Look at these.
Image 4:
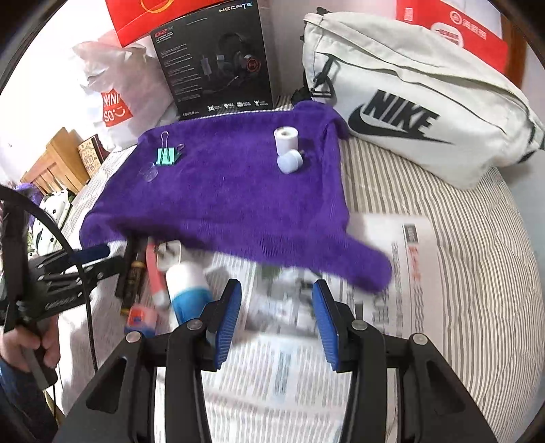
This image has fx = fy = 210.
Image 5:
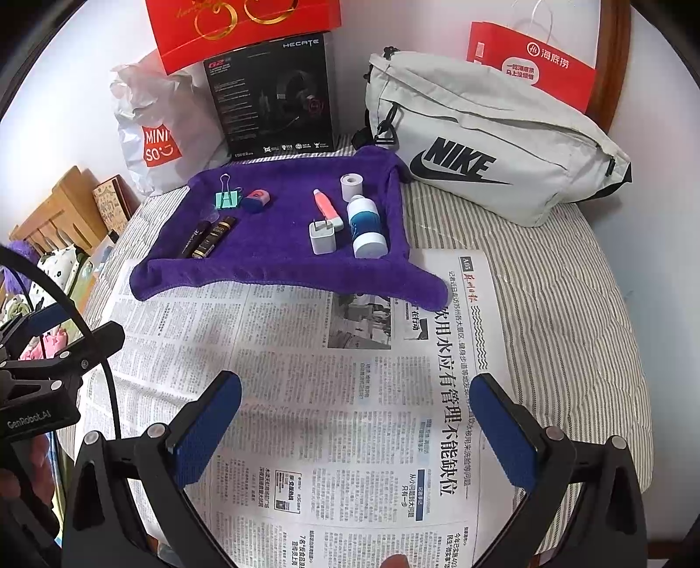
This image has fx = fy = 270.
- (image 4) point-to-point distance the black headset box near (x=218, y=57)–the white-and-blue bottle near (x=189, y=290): 369 mm.
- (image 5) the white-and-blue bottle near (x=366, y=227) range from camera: 278 mm.
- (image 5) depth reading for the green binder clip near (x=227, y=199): 359 mm.
